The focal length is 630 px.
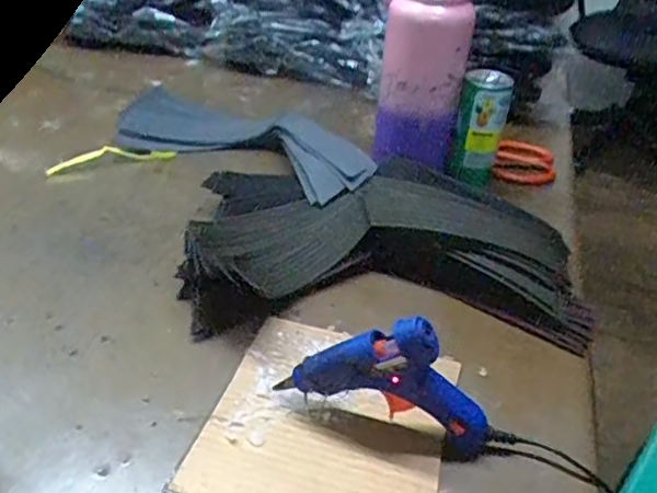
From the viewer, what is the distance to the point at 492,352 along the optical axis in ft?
1.66

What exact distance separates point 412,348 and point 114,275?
0.962 feet

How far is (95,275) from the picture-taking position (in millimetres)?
551

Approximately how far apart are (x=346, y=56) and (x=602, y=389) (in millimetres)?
1040

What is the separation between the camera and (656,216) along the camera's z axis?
1897mm

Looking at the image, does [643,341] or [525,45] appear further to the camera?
[643,341]

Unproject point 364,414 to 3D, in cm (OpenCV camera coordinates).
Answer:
(2.5, 11.8, 44.3)

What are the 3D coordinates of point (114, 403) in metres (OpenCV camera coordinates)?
(-0.149, 0.109, 0.441)

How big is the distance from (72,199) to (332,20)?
0.44 meters

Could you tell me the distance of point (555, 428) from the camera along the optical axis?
441 mm

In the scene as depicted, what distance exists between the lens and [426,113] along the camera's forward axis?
67.8 cm

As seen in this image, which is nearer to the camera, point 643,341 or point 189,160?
point 189,160

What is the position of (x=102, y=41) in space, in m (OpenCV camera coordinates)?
(-0.355, -0.322, 0.993)

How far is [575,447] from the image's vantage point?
42.4cm

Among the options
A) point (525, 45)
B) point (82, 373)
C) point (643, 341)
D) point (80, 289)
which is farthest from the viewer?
point (643, 341)

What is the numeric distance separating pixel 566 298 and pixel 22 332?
0.44m

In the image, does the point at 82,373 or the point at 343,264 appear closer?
the point at 82,373

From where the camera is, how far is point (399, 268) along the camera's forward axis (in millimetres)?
568

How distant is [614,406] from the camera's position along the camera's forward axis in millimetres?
1473

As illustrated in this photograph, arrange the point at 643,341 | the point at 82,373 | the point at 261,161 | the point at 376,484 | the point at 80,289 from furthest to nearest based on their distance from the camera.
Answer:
1. the point at 643,341
2. the point at 261,161
3. the point at 80,289
4. the point at 82,373
5. the point at 376,484

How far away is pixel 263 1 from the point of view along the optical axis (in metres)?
0.90

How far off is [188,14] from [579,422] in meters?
0.78

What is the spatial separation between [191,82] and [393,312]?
569 mm
